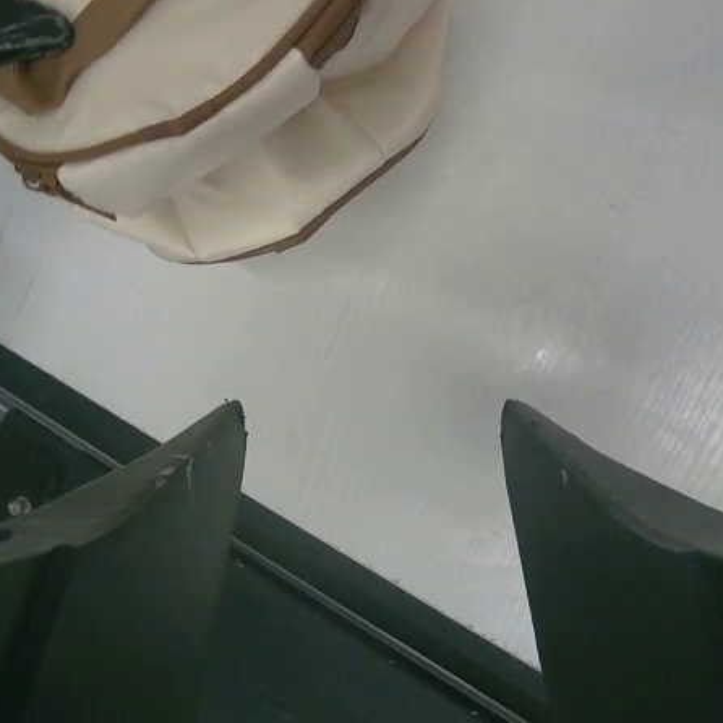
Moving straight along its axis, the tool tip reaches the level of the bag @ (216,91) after nine centimetres.
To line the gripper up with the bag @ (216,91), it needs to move five centimetres to the left.
